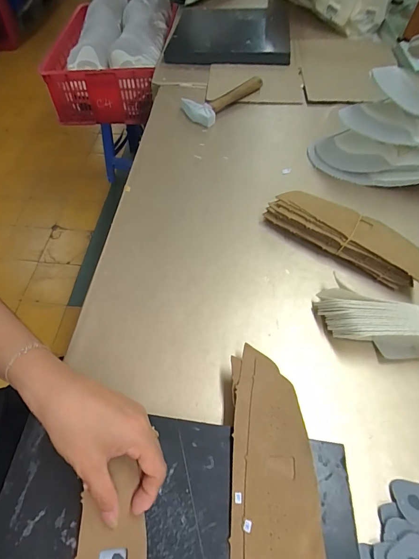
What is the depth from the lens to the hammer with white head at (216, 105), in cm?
69.3
